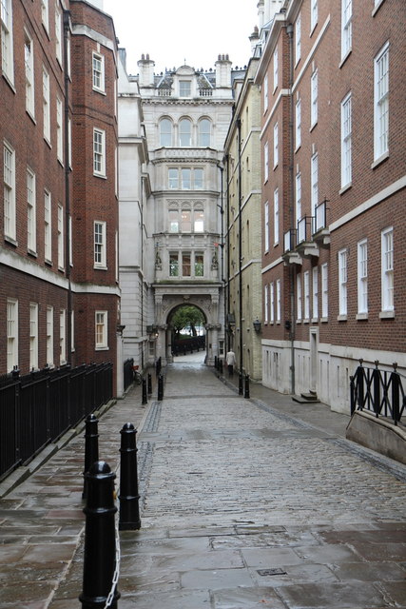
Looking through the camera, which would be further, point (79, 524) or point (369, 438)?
point (369, 438)

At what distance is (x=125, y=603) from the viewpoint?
4609 millimetres

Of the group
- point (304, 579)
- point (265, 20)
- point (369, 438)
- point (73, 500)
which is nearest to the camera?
point (304, 579)

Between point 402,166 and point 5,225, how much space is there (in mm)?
8558

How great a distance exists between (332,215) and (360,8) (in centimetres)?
568

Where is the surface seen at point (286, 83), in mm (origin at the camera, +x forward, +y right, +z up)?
(28516, 3399, 8980)

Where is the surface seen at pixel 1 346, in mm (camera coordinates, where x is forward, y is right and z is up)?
(14844, -4263, -895)

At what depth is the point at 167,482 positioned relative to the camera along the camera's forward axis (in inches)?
360

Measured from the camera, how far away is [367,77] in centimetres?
1680

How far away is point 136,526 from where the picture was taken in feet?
21.5

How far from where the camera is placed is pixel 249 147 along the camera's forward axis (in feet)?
129

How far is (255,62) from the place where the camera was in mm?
39062

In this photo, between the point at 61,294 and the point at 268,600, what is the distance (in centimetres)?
1892

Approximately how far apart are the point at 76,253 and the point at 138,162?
48.0 ft

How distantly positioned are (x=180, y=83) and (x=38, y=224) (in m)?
45.1

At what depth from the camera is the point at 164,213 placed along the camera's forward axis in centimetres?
5738

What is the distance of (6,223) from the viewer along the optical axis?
15.5 m

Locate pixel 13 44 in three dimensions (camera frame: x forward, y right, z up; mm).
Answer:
(15641, -4216, 5794)

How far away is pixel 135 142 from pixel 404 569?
35.3m

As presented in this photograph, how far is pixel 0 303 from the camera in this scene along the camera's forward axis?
14711mm

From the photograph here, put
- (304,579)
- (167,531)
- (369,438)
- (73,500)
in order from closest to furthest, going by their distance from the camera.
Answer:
(304,579), (167,531), (73,500), (369,438)

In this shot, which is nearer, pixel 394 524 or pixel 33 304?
pixel 394 524

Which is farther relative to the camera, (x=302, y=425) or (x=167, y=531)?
(x=302, y=425)
